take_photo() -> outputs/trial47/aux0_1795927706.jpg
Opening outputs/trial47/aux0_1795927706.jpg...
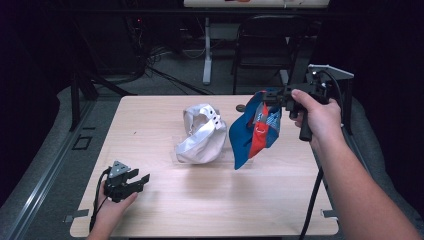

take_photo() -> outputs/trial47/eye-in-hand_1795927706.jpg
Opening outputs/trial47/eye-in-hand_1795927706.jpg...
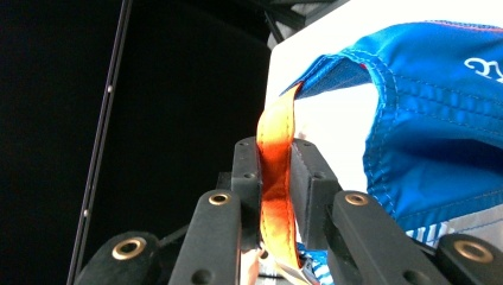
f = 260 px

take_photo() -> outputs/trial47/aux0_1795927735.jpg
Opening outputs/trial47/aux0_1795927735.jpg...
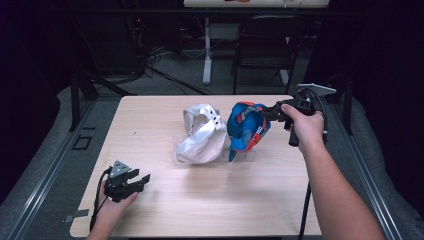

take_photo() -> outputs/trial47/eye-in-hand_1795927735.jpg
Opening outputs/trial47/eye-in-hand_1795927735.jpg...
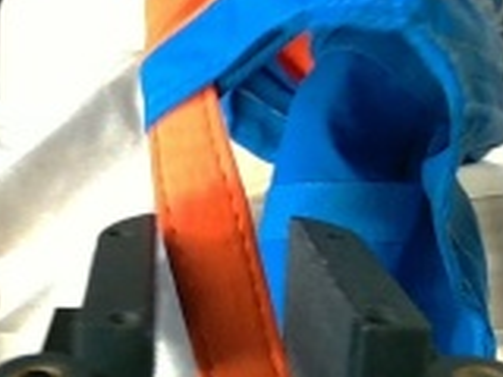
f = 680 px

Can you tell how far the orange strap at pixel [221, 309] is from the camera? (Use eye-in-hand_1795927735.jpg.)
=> 4.0 inches
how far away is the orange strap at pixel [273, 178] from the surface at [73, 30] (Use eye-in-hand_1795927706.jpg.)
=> 53.1 inches
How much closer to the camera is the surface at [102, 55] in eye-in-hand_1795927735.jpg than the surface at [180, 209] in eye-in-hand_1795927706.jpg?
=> 31.4 inches
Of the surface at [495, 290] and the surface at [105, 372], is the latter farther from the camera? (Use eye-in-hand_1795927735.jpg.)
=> no
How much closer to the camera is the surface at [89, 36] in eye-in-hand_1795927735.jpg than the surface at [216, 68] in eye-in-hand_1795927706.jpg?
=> 36.6 inches
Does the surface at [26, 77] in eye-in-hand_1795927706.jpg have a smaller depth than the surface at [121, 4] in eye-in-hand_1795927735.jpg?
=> no
